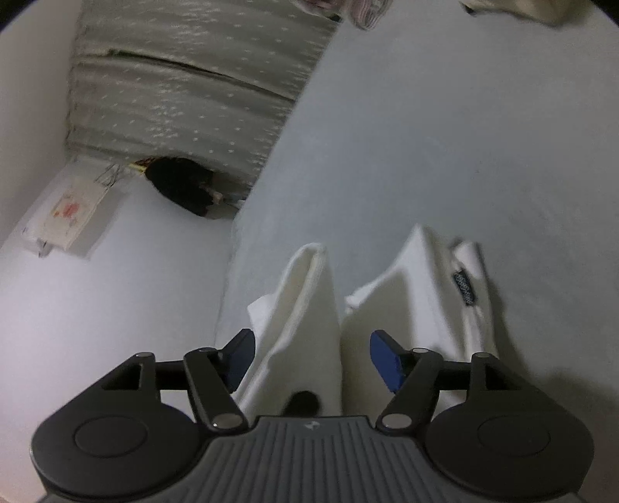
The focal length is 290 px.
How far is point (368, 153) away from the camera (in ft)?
1.200

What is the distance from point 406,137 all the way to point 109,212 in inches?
111.28

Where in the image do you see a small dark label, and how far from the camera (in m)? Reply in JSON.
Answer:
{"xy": [464, 288], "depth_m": 0.139}

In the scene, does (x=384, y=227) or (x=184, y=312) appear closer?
(x=384, y=227)

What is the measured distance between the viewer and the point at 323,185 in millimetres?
503

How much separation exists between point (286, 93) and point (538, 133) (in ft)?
7.859

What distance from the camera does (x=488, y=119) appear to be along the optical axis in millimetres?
175

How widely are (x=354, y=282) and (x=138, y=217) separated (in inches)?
105.83

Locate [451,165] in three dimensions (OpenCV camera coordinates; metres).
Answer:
(0.117, -0.086, 0.210)

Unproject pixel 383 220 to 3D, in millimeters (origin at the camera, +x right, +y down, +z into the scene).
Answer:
(75, -50, 291)

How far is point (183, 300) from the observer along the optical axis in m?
2.138

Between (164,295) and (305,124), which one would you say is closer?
(305,124)

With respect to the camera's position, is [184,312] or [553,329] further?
[184,312]

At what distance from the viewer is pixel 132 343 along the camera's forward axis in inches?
68.37

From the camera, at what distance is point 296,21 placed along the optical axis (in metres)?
1.579

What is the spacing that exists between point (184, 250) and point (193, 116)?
48.42 inches

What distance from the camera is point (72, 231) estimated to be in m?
1.749

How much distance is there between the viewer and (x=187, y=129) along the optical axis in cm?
225.5
